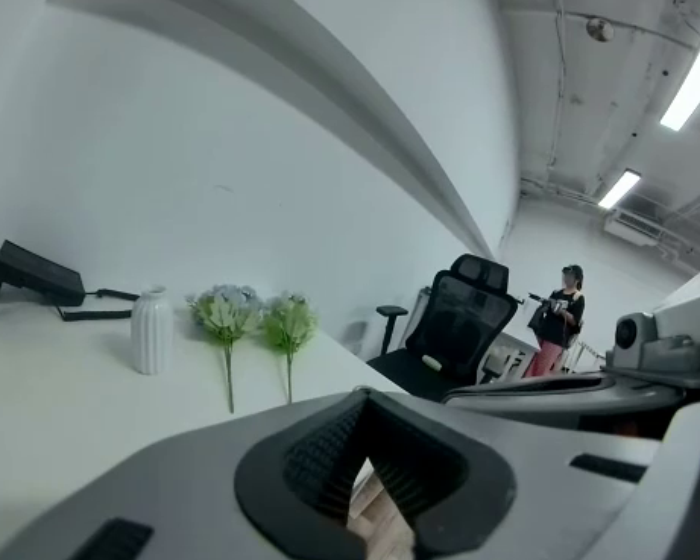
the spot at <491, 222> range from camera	91.5 inches.
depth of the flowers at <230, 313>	16.4 inches.
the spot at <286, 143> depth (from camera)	24.0 inches.
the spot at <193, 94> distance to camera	15.2 inches.
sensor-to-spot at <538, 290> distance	131.1 inches.
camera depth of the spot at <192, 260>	21.4 inches.
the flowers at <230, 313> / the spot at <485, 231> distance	98.9 inches.
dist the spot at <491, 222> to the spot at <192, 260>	109.1 inches.
